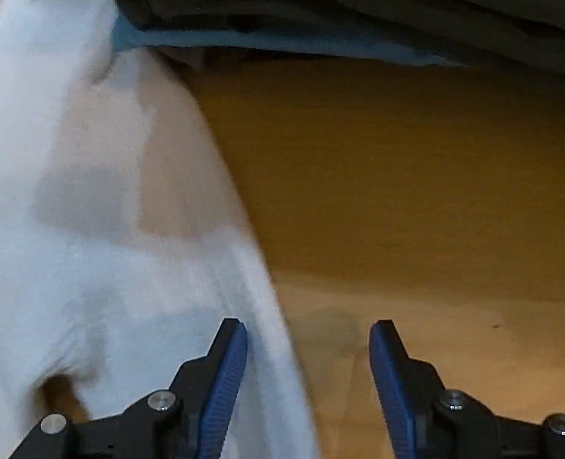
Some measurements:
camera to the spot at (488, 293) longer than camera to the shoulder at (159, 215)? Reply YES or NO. NO
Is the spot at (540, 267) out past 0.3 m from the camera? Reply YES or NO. NO
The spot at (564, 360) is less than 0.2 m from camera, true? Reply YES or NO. YES
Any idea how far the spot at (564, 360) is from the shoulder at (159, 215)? 0.169 m
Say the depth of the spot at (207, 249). 0.135 m
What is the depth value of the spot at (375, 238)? 0.129 m
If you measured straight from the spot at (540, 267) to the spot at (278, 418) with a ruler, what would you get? 0.110 m
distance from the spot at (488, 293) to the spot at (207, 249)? 0.103 m
